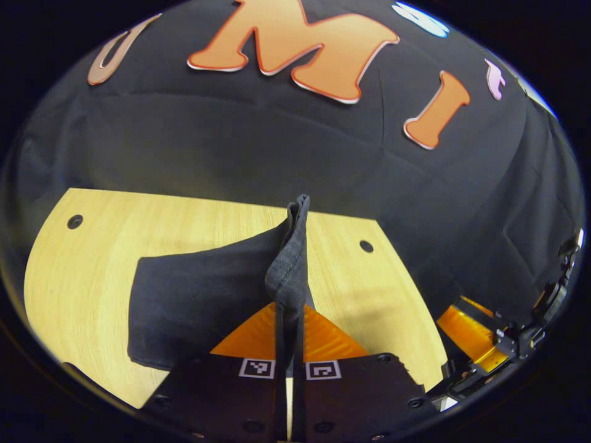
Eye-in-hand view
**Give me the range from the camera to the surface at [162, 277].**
0.248 m

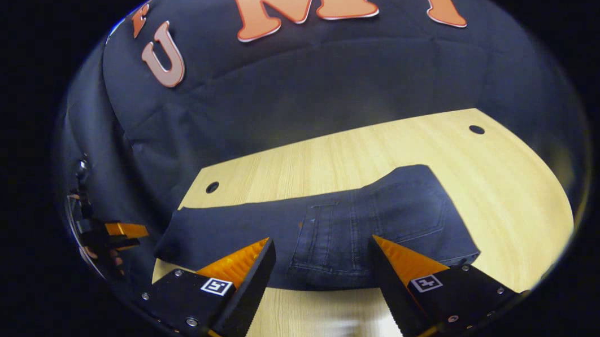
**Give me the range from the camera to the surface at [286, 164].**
0.515 m

